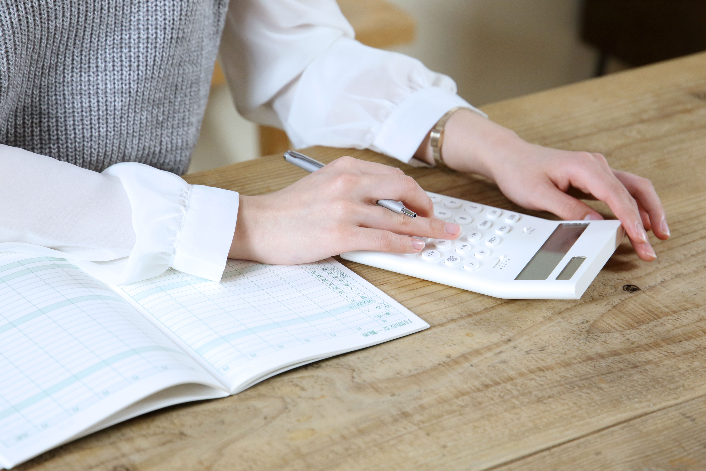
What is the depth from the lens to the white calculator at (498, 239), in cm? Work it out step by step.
Opposite edges: (342, 253), (586, 289)
True size across the line of sight: about 18.0 cm
Apparent size = sqrt((586 - 342)^2 + (289 - 253)^2) = 247 px
Focal length: about 1770 px
Depth = focal length * true size / apparent size = 1770 * 18.0 / 247 = 129.0 cm
